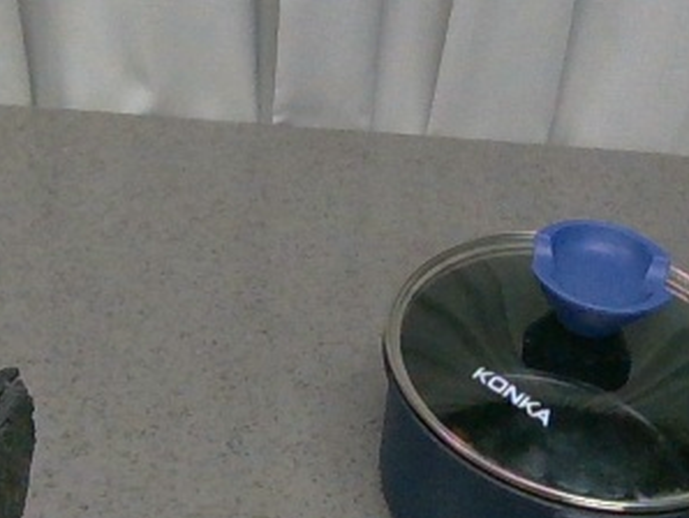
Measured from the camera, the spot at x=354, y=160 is 27.6 in away.
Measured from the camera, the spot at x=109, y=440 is 17.8 in away.
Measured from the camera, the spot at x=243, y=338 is 20.6 in away.
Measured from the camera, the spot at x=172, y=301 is 21.5 in away.
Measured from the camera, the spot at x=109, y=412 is 18.3 in away.
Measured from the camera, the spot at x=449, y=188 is 26.7 in away.
